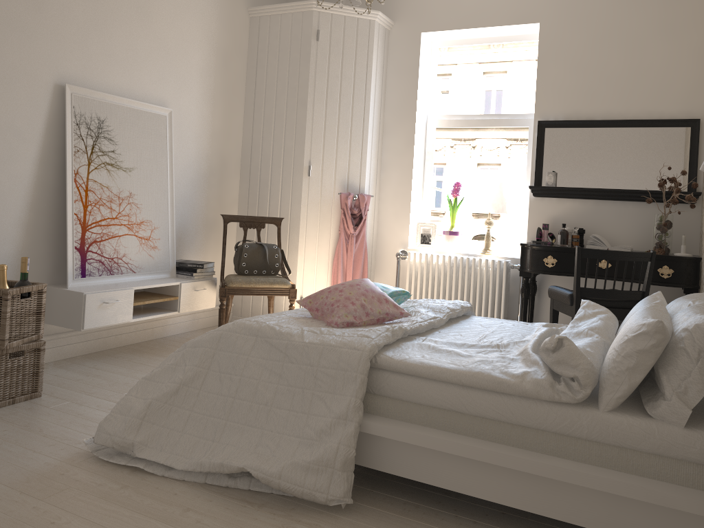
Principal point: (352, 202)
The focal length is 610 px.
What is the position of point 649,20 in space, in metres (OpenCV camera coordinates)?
(2.08, -1.28, 4.24)

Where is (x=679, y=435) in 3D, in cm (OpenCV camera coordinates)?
(92, 66, 171)

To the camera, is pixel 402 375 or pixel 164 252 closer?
pixel 402 375

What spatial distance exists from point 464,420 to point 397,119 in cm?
340

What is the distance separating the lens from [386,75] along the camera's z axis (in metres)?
5.14

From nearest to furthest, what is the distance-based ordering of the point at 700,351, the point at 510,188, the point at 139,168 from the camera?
the point at 700,351 → the point at 139,168 → the point at 510,188

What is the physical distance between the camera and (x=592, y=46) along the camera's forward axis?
4400 mm

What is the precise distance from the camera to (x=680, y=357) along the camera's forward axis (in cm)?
179

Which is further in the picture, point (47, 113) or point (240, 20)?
point (240, 20)

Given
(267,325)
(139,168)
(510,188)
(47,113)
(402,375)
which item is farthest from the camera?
(510,188)

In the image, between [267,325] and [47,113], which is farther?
[47,113]

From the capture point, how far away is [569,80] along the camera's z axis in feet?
14.6

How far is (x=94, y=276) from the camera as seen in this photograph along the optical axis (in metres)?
3.58

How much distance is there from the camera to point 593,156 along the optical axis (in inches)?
172

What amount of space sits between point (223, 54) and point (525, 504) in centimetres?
387

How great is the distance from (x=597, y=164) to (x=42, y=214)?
3.64 metres

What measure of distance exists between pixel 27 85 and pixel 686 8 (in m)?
4.19

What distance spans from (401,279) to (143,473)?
3.08m

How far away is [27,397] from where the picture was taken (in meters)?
2.84

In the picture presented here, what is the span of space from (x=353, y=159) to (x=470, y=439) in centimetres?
313

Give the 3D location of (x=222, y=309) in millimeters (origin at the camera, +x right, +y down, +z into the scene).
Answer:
(-855, 700, 4002)

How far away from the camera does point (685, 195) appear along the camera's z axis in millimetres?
4054

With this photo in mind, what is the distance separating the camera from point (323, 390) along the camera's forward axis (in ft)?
6.94
